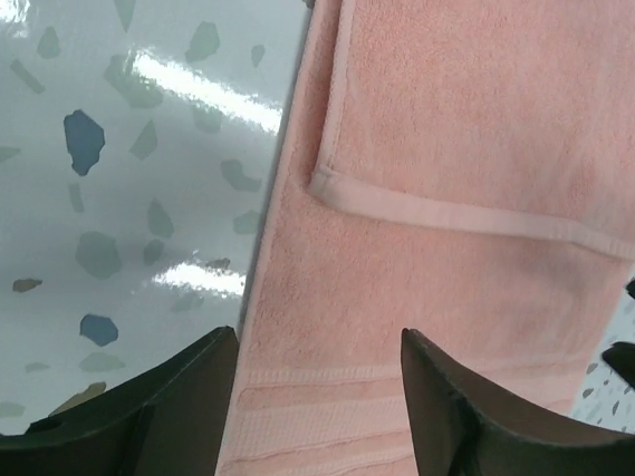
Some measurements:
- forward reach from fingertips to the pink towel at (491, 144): 5.5 in.
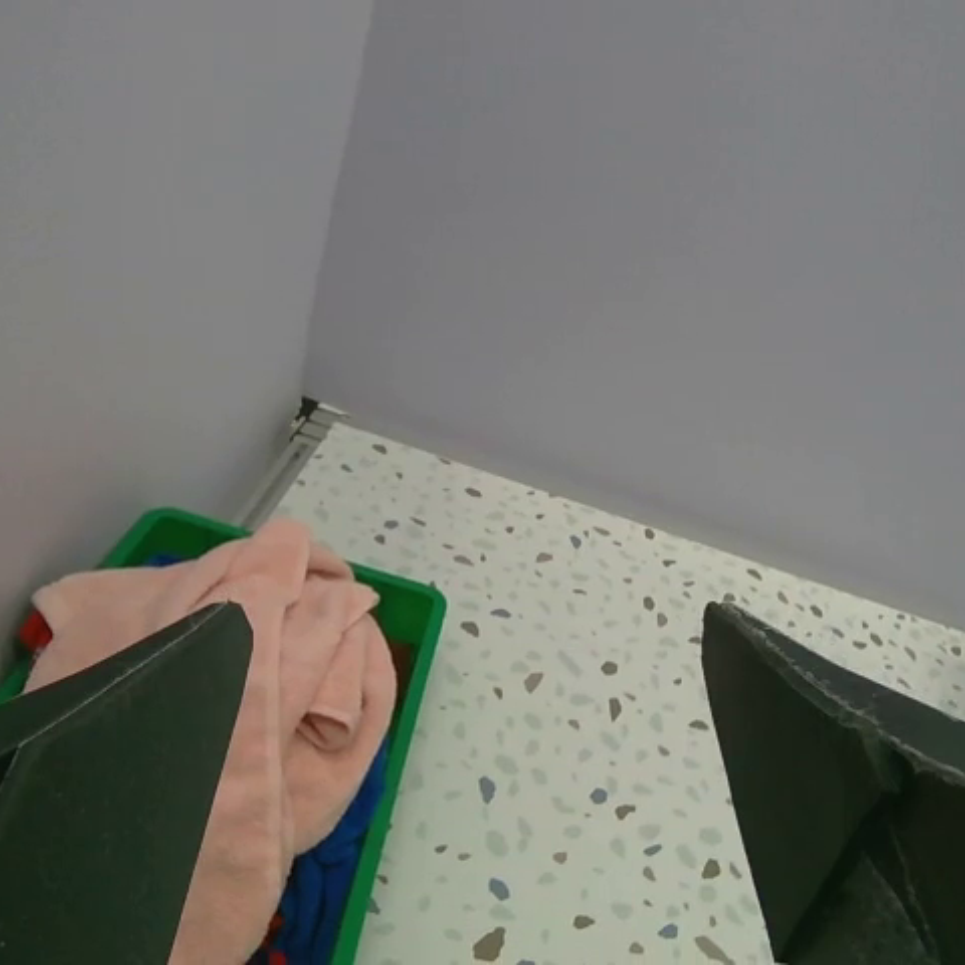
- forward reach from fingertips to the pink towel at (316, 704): 4.7 in.
